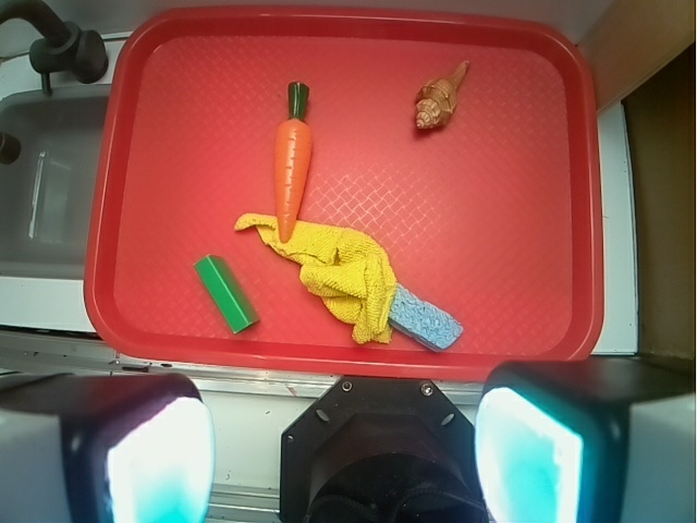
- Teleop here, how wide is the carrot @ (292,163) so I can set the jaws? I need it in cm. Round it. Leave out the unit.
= 3
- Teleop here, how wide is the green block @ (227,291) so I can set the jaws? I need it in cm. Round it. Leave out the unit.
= 2
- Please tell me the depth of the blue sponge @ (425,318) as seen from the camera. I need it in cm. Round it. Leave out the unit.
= 26
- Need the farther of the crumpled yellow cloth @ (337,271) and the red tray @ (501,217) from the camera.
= red tray
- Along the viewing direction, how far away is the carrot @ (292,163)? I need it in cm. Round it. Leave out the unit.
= 27
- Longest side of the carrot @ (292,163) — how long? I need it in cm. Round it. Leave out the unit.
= 12
